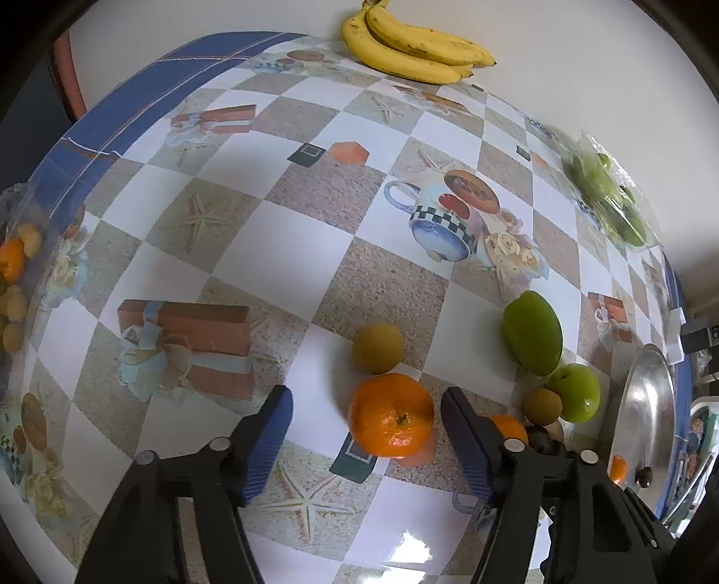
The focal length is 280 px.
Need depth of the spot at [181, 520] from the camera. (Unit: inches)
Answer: Close to 3.8 in.
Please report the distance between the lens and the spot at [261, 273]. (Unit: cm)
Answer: That's 14.8 cm.
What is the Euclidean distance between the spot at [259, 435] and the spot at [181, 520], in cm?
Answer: Straight line: 10.7 cm.
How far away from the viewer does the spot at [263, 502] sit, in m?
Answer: The depth is 0.113 m.
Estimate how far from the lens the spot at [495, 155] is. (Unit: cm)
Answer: Depth: 22.5 cm.
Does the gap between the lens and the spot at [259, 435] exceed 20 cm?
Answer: No.
